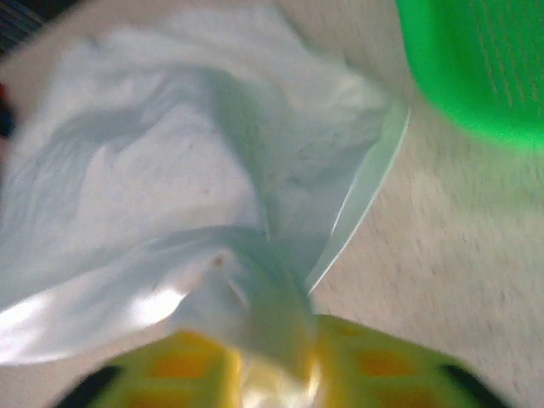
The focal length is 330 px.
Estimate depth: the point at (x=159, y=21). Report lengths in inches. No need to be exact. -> 16 in
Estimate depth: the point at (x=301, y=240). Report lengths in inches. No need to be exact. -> 11 in
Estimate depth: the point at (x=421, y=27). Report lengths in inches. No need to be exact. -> 6 in
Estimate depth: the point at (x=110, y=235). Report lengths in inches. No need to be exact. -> 14 in
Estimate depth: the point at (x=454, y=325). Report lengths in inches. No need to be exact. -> 9 in
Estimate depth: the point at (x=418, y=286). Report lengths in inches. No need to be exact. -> 9 in
